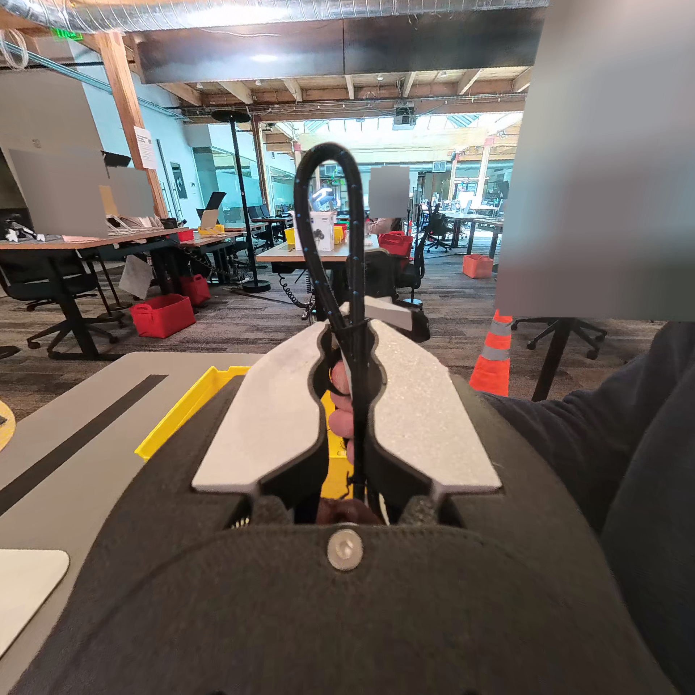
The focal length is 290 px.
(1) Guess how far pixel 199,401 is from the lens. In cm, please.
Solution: 49.5 cm
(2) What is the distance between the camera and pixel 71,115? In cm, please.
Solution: 493.0 cm
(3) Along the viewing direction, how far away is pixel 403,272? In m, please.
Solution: 2.525 m
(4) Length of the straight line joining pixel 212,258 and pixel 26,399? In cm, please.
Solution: 309.0 cm
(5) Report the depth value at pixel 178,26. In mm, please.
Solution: 2876 mm
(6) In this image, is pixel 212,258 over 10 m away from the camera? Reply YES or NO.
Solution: NO
